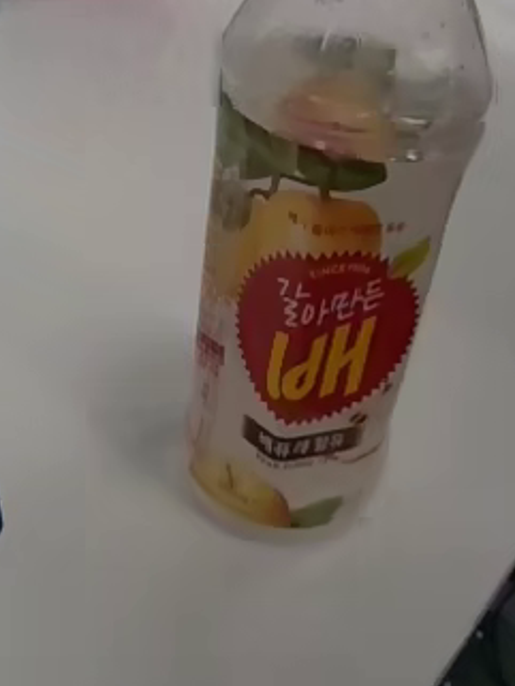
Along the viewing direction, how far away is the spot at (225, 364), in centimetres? 24 centimetres.
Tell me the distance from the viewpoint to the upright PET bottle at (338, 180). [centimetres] 18 centimetres.
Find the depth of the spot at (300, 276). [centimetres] 20 centimetres.
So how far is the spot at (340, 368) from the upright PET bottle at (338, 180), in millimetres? 59 millimetres.
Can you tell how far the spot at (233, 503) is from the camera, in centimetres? 26 centimetres.
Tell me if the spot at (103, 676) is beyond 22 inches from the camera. No.
